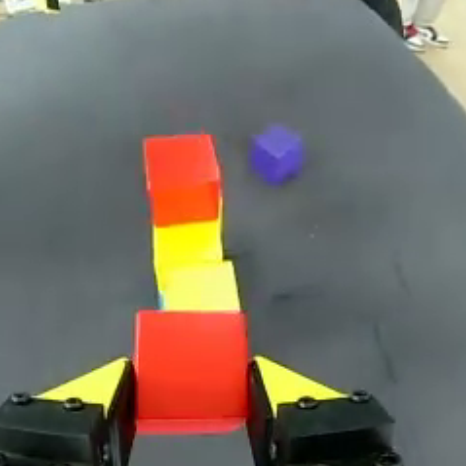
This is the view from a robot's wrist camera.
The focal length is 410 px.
Operator: Of the red cube at [182, 168] and the purple cube at [277, 155], which sits deeper in the scene? Answer in a sentence.
Robot: The purple cube is deeper.
Operator: Would the red cube at [182, 168] make it through a 0.01 metres-wide passage?
Robot: No
Operator: I'm about to grab the purple cube at [277, 155]. How wide is it? Tell me briefly.
Robot: 0.045 metres or so.
Operator: What distance is there between the red cube at [182, 168] and the yellow cube at [199, 287]? Answer in a sentence.
Robot: I'd say 0.050 metres.
